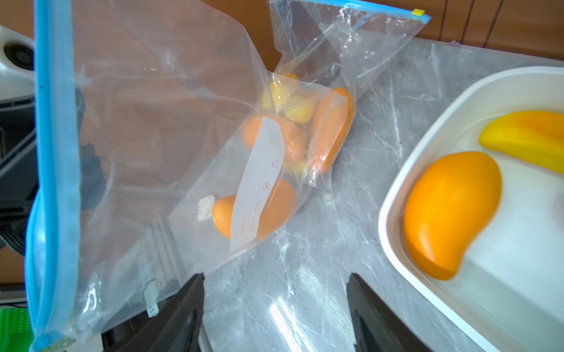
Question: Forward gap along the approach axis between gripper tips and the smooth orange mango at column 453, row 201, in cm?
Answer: 13.8

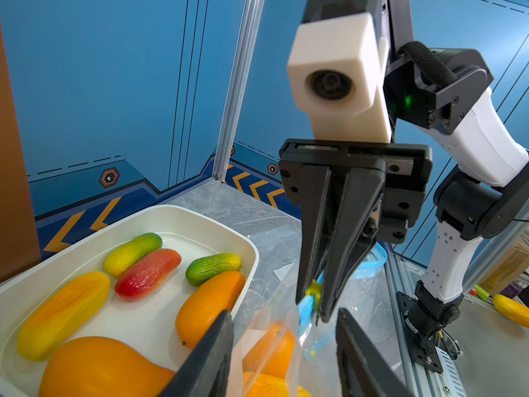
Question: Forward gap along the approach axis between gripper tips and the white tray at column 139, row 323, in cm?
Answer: 18.0

